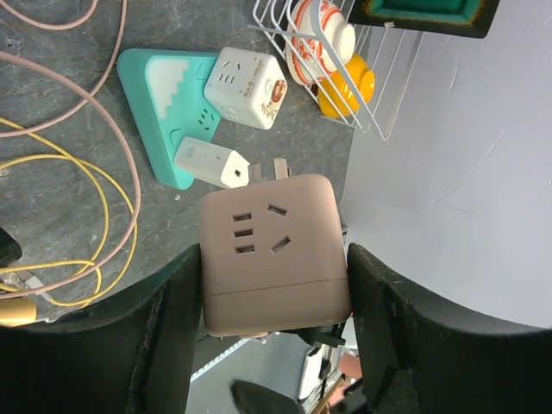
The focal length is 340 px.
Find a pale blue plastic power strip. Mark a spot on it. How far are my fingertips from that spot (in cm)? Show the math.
Where the fingertips would meet: at (277, 250), depth ≈ 14.9 cm
Pale blue plastic power strip: at (164, 81), depth ≈ 27.9 cm
Forward = object depth − fingertip depth = 27.9 − 14.9 = 13.0 cm
Right of the fingertips ≈ -9.5 cm
Down from the fingertips ≈ -12.4 cm
Distance = √(forward² + right² + down²) = √(13.0² + (-9.5)² + (-12.4)²) = 20.3 cm
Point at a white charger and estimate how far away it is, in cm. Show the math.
Location: (246, 88)
Edges: (211, 74), (283, 98)
Span in the image = √((283 − 211)² + (98 − 74)²) = 76 px
Real span ≈ 7.5 cm
Depth = focal length × real span / span in the image = 340 × 7.5 / 76 = 33.6 cm
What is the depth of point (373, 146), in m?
0.758
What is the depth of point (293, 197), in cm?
13.4
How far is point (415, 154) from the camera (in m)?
0.714
